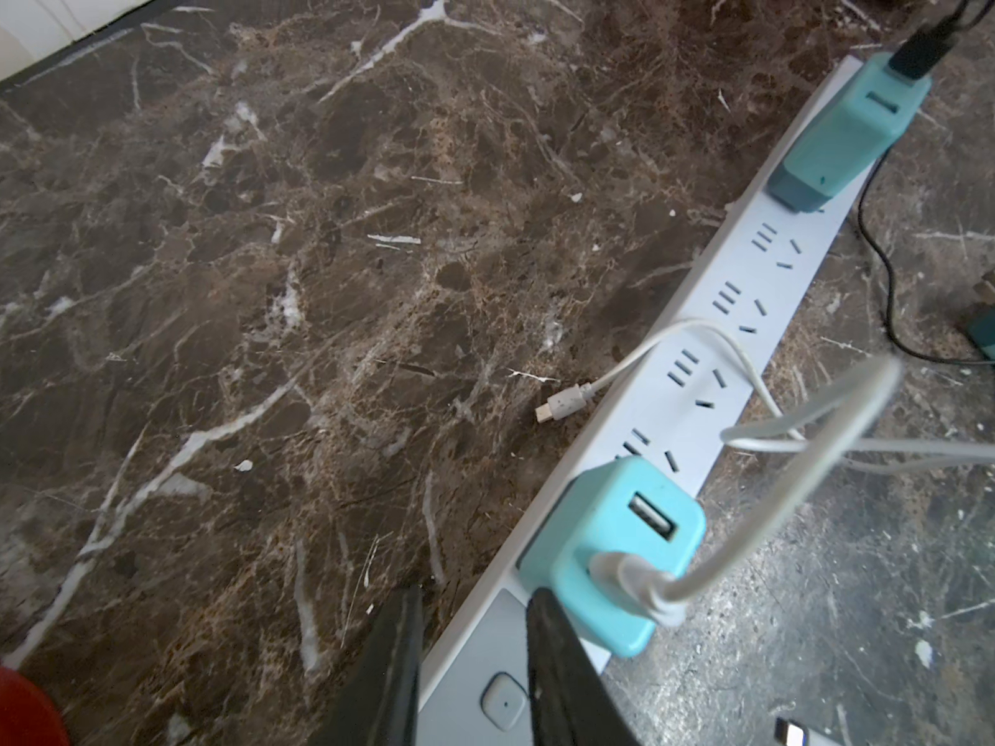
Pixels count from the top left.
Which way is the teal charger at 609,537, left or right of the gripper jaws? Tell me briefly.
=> The teal charger at 609,537? right.
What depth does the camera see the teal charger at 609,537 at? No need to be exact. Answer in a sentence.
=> It's about 10cm away.
